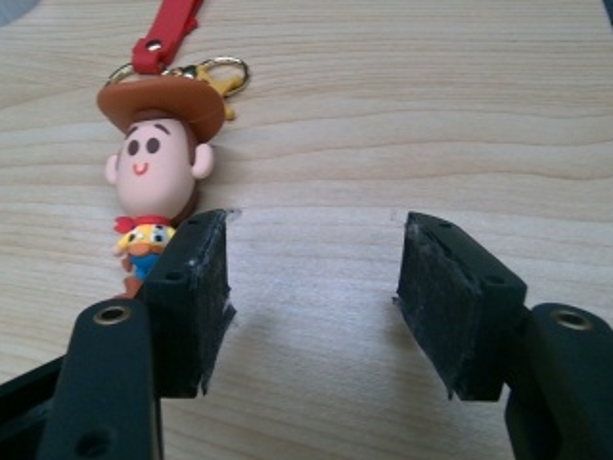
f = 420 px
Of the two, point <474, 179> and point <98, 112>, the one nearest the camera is point <474, 179>.
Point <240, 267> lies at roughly 5.0 inches from the camera.
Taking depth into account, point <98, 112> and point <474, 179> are 5.8 inches apart.
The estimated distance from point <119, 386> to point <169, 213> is 3.2 inches.
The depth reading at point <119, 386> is 2.0 inches.
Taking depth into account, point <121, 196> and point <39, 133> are 2.8 inches apart.
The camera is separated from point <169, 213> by 5.0 inches.
